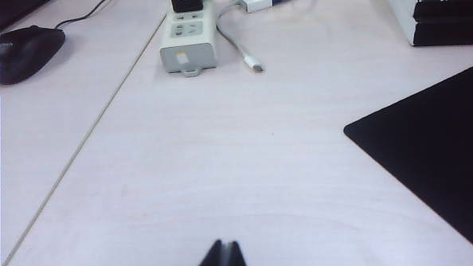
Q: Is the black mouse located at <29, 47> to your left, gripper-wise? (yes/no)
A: yes
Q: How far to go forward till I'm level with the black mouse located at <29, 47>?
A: about 32.7 cm
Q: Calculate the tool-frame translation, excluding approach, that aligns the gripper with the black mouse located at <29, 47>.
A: 26.0 cm left and 6.7 cm down
